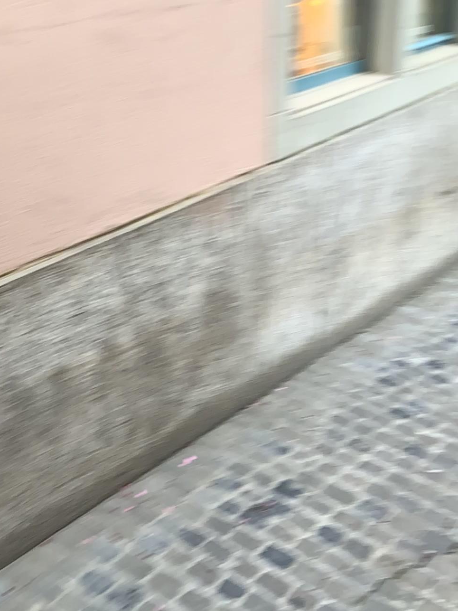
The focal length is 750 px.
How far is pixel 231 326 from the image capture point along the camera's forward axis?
9.57 feet

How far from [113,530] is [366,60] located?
7.95 feet

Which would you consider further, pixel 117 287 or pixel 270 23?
pixel 270 23

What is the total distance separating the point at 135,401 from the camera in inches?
99.7

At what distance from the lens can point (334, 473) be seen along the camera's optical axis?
271cm

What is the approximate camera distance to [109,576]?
2.14 m

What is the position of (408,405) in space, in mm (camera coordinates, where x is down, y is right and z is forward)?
(416, 749, 3190)

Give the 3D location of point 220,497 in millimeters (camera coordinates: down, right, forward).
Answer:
(644, -29, 2518)

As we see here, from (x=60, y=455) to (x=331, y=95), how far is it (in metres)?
1.92

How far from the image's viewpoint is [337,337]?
12.4 feet

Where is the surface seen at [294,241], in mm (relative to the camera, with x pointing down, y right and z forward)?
(-271, 278, 3216)

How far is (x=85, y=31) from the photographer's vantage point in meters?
2.03

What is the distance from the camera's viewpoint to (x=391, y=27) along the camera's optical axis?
11.4 feet

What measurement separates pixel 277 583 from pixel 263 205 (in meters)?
1.43

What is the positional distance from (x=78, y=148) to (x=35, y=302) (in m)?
0.45

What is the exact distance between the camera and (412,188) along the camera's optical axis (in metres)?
4.09

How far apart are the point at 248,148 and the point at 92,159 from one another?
74cm

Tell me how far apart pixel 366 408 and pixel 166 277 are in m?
1.11

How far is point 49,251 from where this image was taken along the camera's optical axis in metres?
2.05
